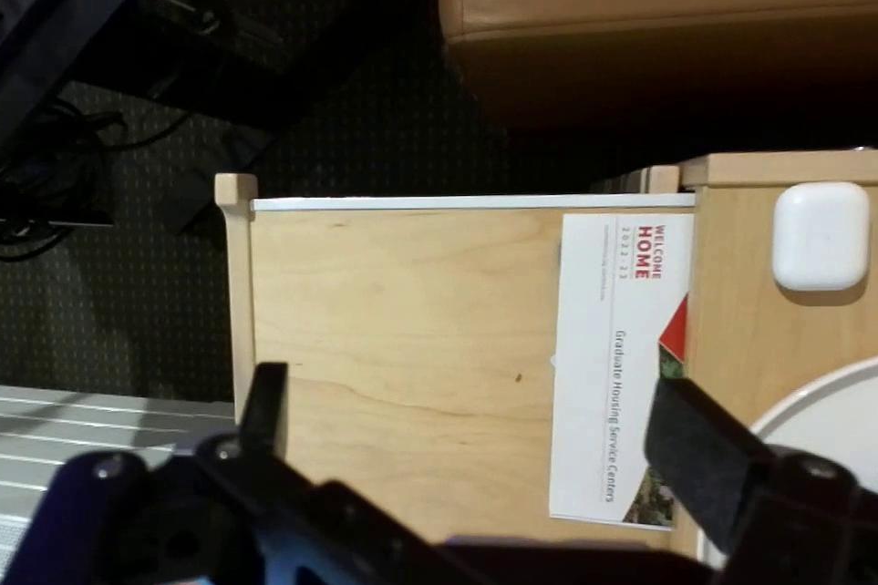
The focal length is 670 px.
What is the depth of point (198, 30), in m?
0.53
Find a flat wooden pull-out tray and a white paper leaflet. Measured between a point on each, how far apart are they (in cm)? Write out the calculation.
Flat wooden pull-out tray: pixel (408, 303), depth ≈ 49.6 cm
White paper leaflet: pixel (586, 367), depth ≈ 46.8 cm
Gap across the image ≈ 13.0 cm
Depth gap = 49.6 - 46.8 = 2.8 cm
Total distance = sqrt(gap across the image^2 + depth gap^2) = sqrt(13.0^2 + 2.8^2) = 13.3 cm
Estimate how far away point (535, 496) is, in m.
0.49
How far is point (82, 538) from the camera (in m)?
0.09
